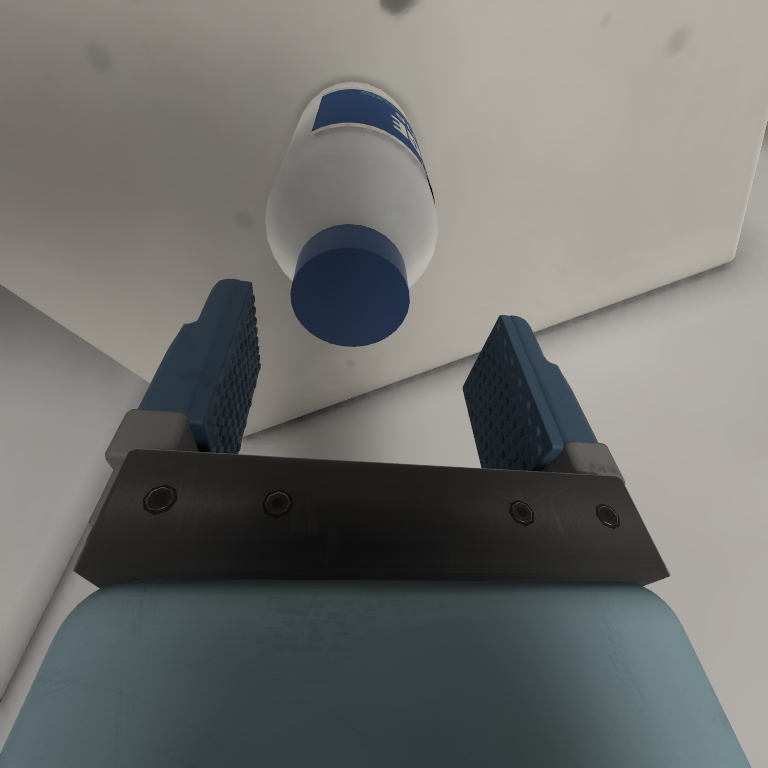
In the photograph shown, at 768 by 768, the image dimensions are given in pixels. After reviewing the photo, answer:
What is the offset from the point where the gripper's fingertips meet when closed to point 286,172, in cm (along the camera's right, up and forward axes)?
(-3.8, 7.6, 2.8)

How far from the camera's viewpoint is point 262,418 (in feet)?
1.60

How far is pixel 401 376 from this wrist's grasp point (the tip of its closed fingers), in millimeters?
308

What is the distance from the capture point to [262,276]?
0.33 metres

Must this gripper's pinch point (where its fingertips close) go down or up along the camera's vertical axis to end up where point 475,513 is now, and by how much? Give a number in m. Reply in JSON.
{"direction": "down", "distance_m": 0.038}

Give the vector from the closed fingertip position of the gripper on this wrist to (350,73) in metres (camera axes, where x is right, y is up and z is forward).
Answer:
(-0.017, 0.177, 0.098)

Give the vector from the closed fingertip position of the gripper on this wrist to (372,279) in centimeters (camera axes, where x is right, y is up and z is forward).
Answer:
(-0.1, 2.5, 0.9)

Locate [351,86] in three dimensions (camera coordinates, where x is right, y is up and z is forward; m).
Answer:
(-0.019, 0.176, 0.218)

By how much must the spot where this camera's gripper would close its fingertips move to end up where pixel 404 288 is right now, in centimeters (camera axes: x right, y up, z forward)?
(1.2, 2.2, 1.2)

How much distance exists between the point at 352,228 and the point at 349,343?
0.05 meters

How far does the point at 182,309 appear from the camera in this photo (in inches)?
13.95

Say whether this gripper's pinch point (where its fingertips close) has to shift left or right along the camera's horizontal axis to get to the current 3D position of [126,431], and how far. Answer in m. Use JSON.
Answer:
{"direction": "left", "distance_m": 0.045}

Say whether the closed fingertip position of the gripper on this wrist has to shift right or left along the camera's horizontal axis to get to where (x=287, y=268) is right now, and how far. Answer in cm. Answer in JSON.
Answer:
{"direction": "left", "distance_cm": 4.4}

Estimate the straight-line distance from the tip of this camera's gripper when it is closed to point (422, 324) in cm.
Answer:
25.7

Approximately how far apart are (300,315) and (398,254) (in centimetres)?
4.6

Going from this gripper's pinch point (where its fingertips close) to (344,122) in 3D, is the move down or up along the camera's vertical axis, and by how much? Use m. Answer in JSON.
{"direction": "up", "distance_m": 0.102}

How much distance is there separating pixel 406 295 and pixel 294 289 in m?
0.04

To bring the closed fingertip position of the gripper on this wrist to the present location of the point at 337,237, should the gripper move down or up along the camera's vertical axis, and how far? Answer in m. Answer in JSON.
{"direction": "up", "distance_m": 0.039}

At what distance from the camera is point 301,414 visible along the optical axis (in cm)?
48.5

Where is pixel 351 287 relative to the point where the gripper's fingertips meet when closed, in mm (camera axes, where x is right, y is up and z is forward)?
(-9, 22, 11)
